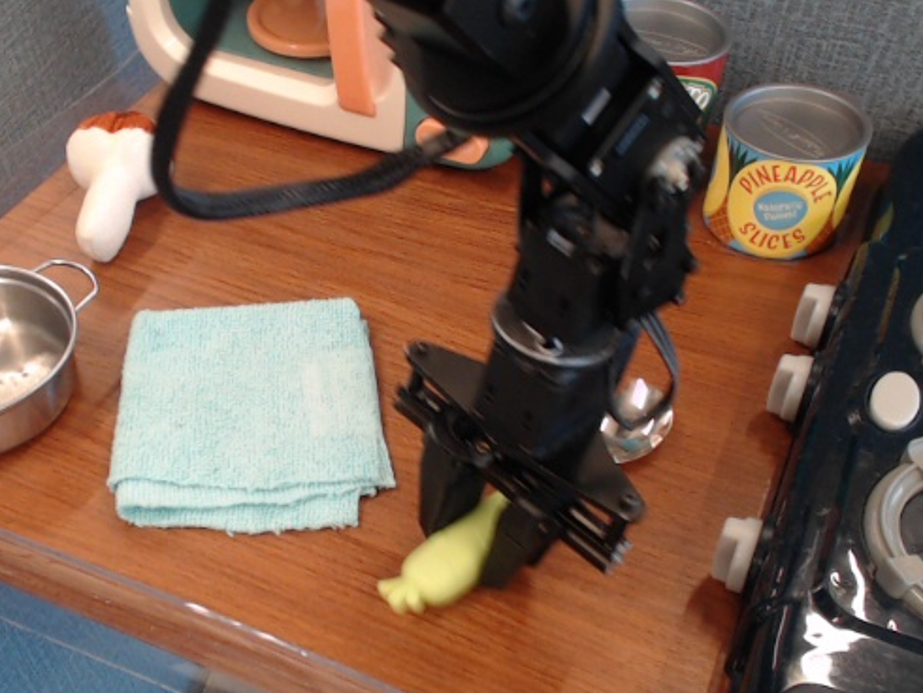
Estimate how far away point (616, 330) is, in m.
0.337
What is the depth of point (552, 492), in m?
0.378
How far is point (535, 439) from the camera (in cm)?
36.6
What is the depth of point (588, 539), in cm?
37.6
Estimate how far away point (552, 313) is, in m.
0.337
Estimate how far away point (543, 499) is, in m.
0.379
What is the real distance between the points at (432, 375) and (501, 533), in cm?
5.9
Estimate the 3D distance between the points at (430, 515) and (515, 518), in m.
0.044
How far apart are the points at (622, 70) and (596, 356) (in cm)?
9.9
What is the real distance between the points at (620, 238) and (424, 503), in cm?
13.2
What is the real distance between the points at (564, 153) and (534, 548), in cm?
15.3
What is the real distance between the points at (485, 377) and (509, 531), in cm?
5.6
